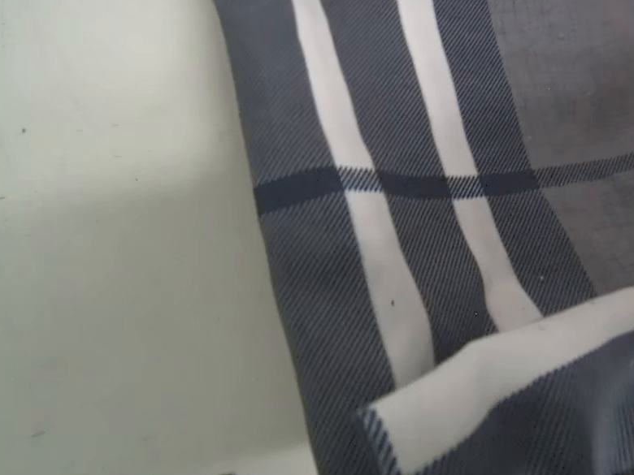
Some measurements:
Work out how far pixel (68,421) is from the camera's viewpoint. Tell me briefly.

The z-distance from the camera to pixel (68,421) is 16.4 cm.

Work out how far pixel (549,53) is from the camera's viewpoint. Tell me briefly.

The z-distance from the camera to pixel (549,53) is 19.8 cm.

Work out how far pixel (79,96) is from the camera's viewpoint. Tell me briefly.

The z-distance from the camera to pixel (79,96) is 18.2 cm.

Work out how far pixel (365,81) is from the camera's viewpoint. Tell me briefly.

The z-distance from the camera to pixel (365,81) is 18.4 cm.

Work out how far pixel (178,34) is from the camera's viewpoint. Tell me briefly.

The z-distance from the camera to pixel (178,34) is 18.8 cm.

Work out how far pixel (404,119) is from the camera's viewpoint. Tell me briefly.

The z-distance from the camera to pixel (404,119) is 18.3 cm.

